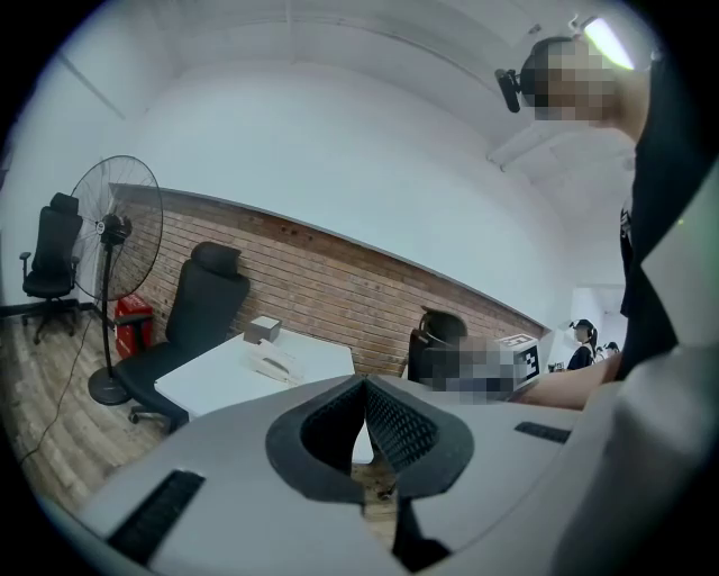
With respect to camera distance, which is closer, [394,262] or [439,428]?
[439,428]

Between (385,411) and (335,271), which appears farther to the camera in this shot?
(335,271)

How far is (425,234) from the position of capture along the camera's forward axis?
42.49 inches

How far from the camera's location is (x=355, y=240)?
100.5 centimetres

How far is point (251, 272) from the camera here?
1.00 m

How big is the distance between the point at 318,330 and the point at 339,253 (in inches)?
20.95

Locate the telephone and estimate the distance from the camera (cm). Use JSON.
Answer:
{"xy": [274, 366], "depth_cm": 51.0}

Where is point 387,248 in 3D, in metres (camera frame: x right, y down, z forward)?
(0.147, -0.261, 1.034)

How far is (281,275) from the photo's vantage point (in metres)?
1.04

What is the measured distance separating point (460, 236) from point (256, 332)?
55.95 inches

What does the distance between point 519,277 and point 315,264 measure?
6.030 feet

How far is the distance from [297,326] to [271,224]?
0.71 meters

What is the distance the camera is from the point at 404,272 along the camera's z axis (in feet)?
3.93

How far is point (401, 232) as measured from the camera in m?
1.05

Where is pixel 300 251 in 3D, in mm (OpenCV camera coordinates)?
(-413, -252, 1058)

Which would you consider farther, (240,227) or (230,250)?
(240,227)

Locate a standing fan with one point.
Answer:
(112, 224)

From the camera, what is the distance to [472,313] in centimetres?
134.3

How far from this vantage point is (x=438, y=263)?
3.636 feet
